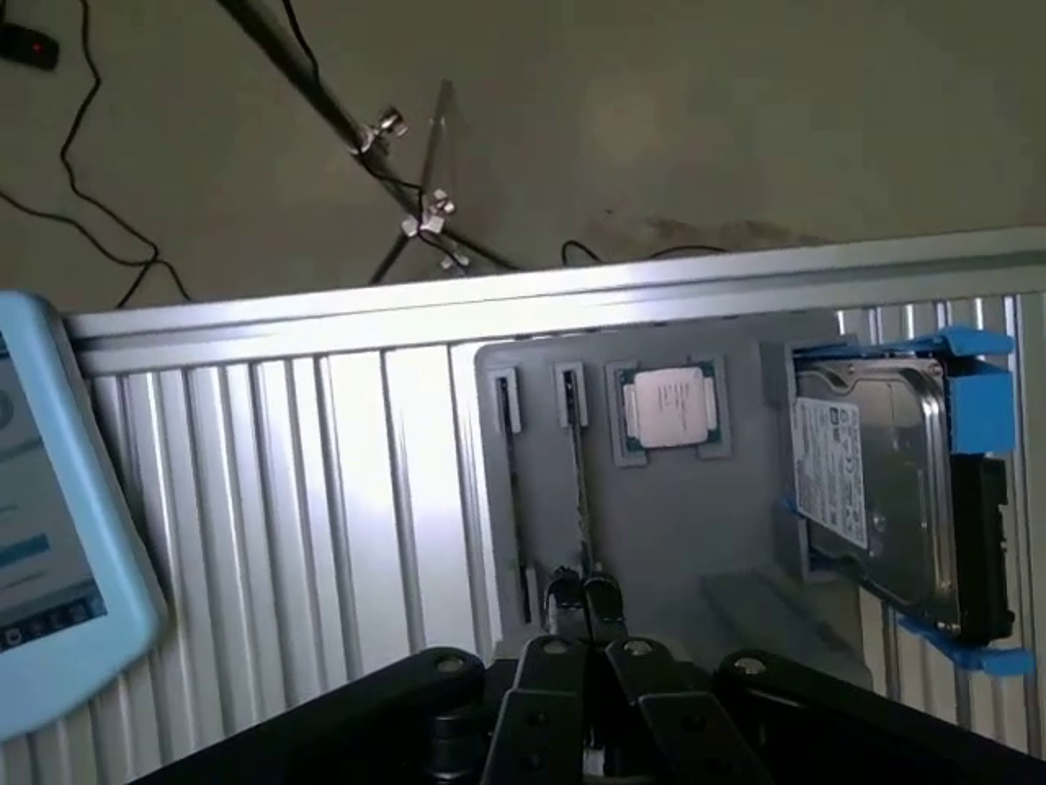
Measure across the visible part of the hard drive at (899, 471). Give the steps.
Physical size ≈ 9.9 cm
Endpoints: (893, 357), (907, 615)
Size in pixels = sqrt((907 - 893)^2 + (615 - 357)^2) = 258 px
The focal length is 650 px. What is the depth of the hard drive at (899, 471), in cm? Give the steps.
Depth = focal length * physical size / size in pixels = 650 * 9.9 / 258 = 24.9 cm
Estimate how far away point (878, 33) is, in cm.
123.0
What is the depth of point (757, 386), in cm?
35.8
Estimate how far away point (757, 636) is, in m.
0.270
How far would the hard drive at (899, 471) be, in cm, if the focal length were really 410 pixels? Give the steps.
Depth = focal length * physical size / size in pixels = 410 * 9.9 / 258 = 15.7 cm
